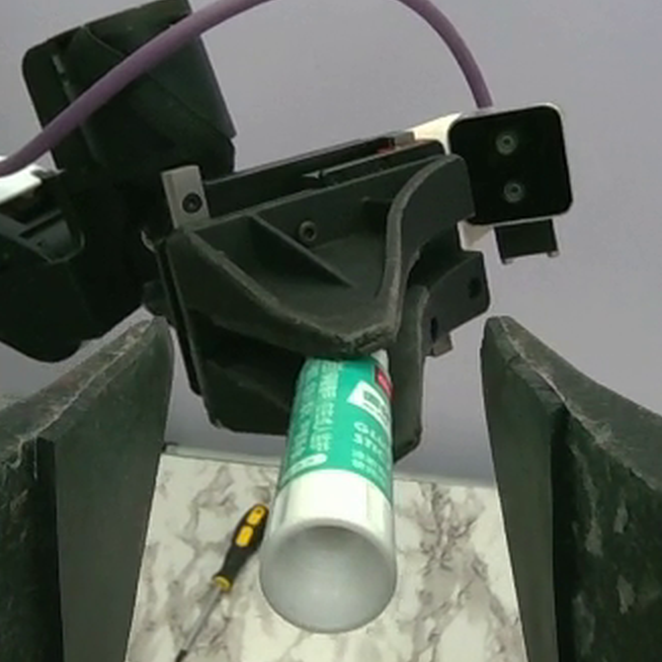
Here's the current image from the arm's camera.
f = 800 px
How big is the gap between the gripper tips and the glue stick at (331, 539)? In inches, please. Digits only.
1.8
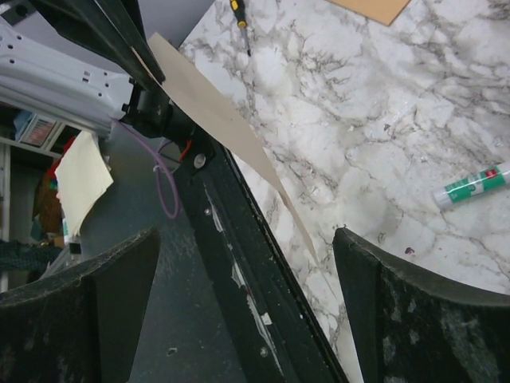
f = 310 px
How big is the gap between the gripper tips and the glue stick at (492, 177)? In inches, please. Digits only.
10.8
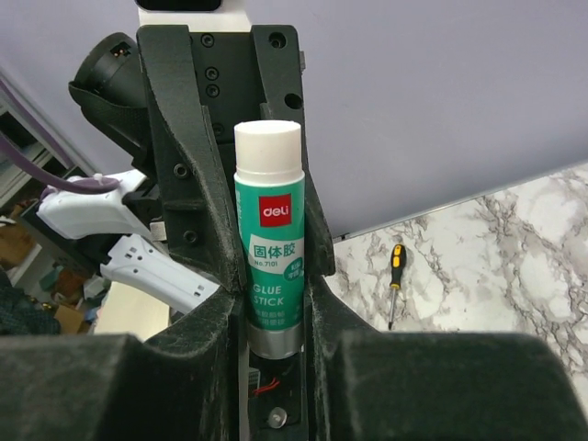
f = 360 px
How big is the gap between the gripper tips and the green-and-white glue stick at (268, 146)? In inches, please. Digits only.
2.8
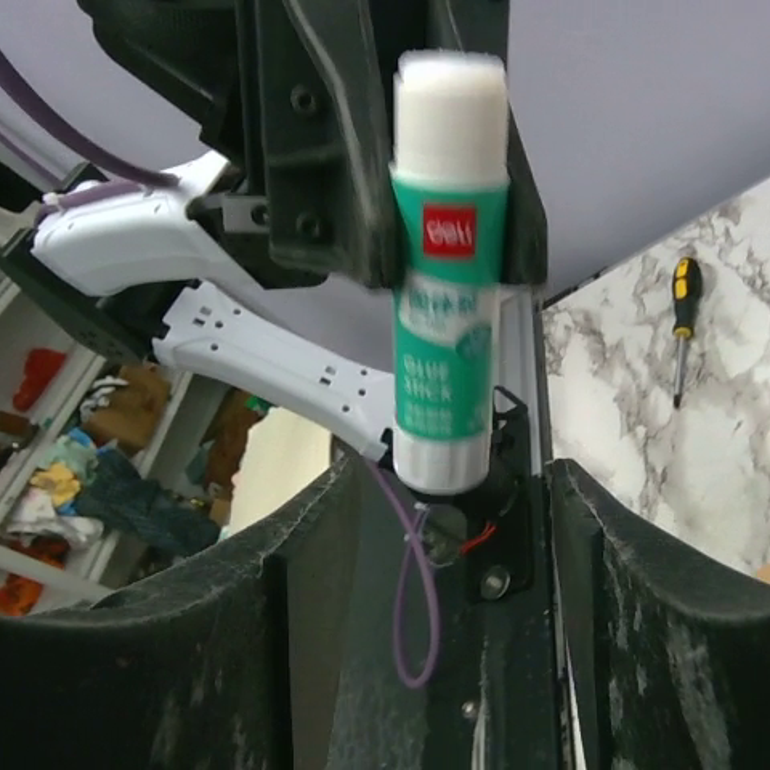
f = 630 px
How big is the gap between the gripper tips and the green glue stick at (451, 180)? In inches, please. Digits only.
2.9
